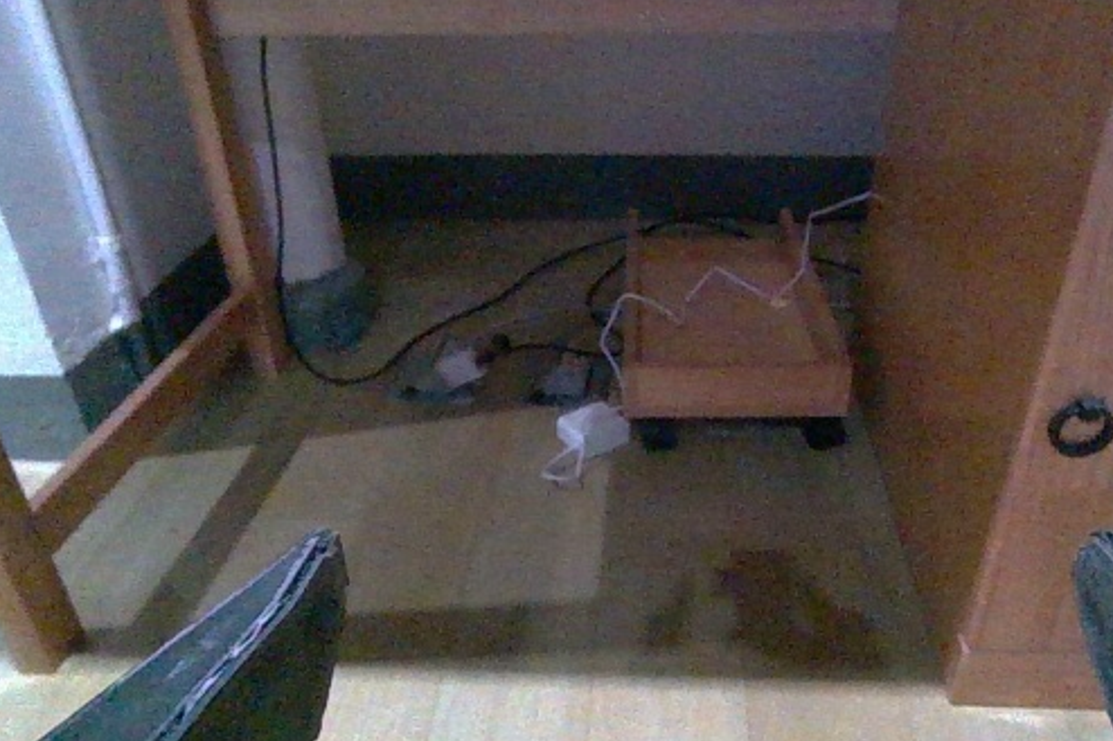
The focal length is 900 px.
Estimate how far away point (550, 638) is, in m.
0.790
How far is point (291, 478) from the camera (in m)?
0.976
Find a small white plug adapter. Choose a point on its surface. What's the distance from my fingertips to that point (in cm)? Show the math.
Where the fingertips would meet: pixel (699, 565), depth ≈ 10.0 cm
Small white plug adapter: pixel (591, 431), depth ≈ 101.6 cm
Ahead = object depth − fingertip depth = 101.6 − 10.0 = 91.6 cm
Right of the fingertips ≈ -5.1 cm
Down from the fingertips ≈ 5.3 cm
Straight-line distance = √(ahead² + right² + down²) = √(91.6² + (-5.1)² + 5.3²) = 91.9 cm
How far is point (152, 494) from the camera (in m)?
0.950
